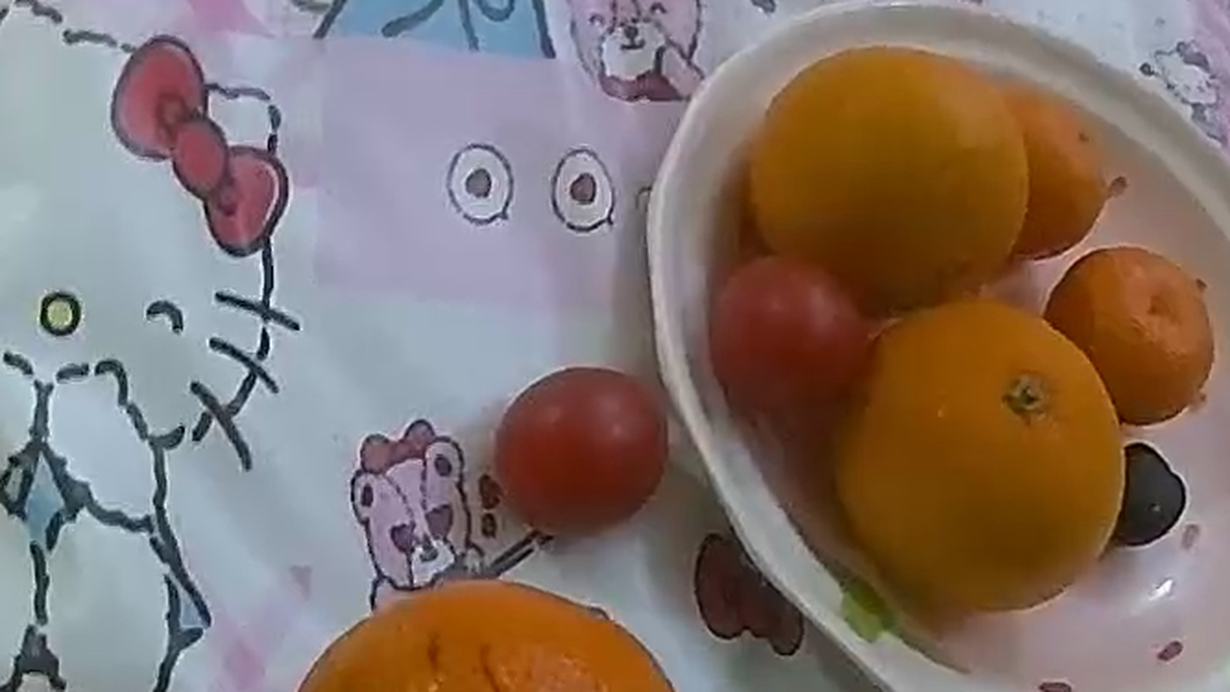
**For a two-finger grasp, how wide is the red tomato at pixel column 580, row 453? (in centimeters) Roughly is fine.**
3 centimeters

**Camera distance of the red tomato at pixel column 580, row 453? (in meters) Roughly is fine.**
0.20 meters

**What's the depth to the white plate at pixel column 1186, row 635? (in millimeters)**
229 millimeters

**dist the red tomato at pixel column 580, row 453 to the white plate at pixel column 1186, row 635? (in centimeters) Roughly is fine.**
16 centimeters

